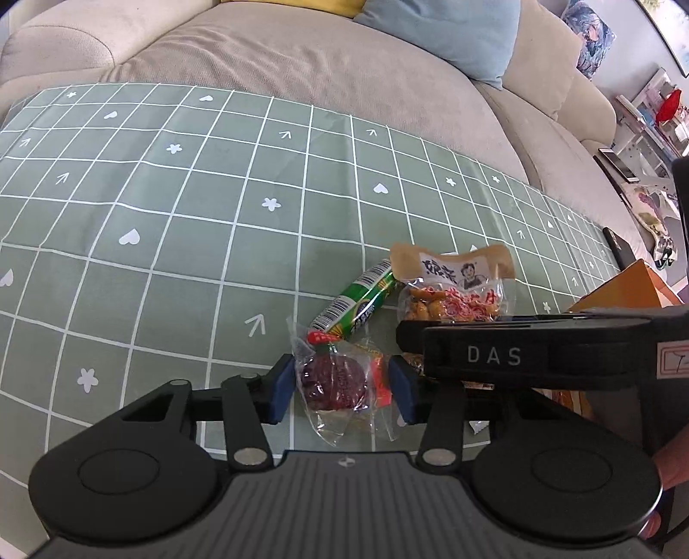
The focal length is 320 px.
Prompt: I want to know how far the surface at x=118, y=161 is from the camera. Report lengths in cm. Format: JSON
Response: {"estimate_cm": 20.2}

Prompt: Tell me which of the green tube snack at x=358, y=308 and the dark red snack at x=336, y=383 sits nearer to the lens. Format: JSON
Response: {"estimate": "dark red snack"}

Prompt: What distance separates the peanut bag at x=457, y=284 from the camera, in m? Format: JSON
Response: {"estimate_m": 0.211}

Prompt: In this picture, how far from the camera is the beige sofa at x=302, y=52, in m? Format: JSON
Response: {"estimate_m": 0.397}

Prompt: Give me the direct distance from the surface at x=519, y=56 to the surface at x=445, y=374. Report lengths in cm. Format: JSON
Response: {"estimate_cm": 107.3}

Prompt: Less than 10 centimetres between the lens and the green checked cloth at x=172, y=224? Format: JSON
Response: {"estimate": false}

